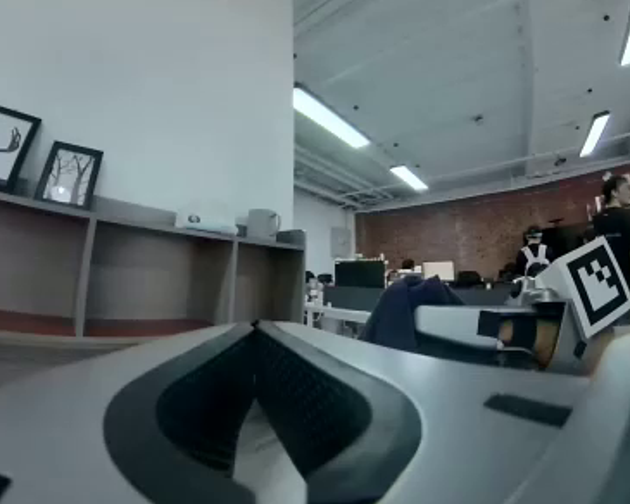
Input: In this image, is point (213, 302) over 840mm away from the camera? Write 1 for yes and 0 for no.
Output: 0
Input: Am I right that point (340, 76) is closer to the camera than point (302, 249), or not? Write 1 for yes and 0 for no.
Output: 0
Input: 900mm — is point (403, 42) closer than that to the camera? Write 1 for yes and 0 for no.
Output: 0
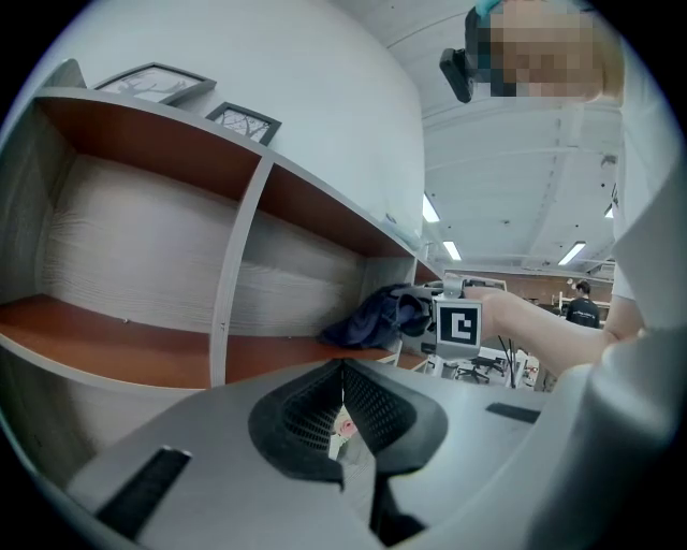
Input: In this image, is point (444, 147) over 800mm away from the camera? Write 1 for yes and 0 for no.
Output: 1
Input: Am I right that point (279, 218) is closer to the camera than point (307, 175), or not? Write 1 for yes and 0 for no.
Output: 0
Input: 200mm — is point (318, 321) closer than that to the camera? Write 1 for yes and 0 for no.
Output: 0
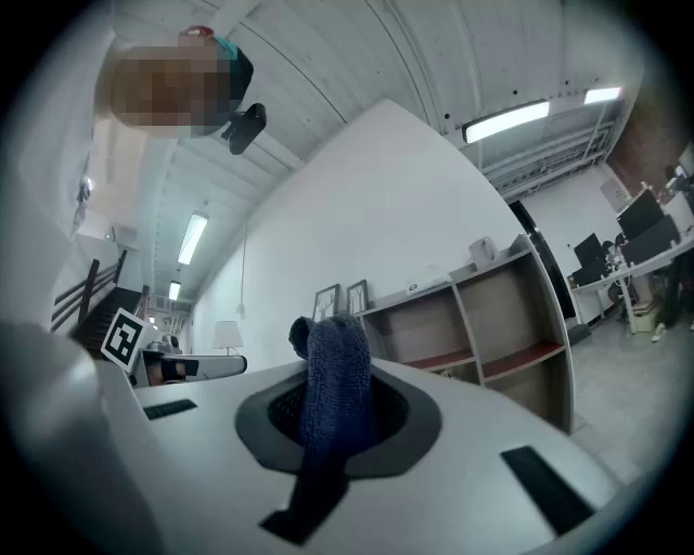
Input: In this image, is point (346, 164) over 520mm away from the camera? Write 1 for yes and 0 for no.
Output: 1
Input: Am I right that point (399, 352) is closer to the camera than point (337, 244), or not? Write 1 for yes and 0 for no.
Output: 1
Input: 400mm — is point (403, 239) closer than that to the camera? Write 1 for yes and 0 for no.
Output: 0
